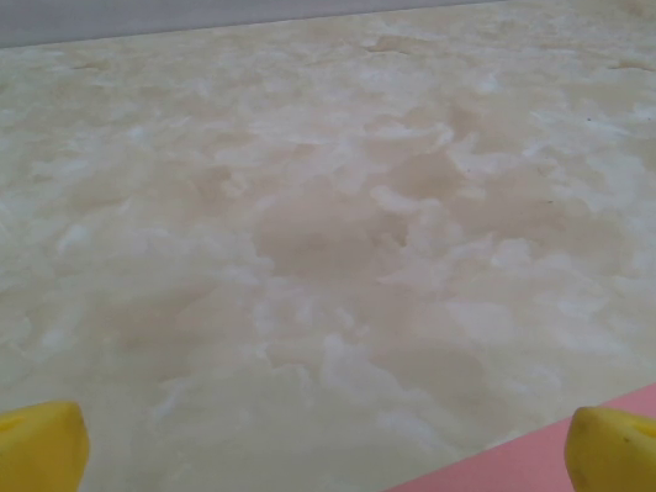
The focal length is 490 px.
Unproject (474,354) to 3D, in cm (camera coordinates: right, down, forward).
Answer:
(5.5, 4.1, 18.2)

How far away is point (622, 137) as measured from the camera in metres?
0.264

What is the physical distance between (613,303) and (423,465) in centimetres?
10.3

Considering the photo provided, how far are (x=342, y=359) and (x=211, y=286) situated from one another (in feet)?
0.216

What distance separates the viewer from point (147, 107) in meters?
0.302

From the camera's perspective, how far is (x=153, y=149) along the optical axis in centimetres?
27.3

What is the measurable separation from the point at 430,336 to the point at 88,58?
0.319 m

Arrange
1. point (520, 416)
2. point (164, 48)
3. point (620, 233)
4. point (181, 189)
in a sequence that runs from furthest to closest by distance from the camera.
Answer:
point (164, 48), point (181, 189), point (620, 233), point (520, 416)

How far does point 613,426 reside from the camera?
0.081 metres

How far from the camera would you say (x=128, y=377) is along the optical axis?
18.1cm

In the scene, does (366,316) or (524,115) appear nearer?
(366,316)

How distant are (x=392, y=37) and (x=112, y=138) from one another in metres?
0.206

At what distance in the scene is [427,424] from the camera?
165mm

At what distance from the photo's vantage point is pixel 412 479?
0.153 metres

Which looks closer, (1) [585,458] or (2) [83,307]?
(1) [585,458]

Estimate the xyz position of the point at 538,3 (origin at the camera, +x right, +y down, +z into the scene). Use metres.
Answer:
(0.165, -0.190, 0.381)

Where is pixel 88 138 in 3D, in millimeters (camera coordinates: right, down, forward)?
(-141, -63, 283)

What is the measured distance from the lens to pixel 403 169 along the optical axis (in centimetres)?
25.3

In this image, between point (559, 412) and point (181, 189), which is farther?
point (181, 189)

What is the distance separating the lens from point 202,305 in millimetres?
201

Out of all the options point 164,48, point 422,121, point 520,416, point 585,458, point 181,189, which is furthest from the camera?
point 164,48

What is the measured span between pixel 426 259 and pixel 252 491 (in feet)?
0.378

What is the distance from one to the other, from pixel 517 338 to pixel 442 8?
29.6cm
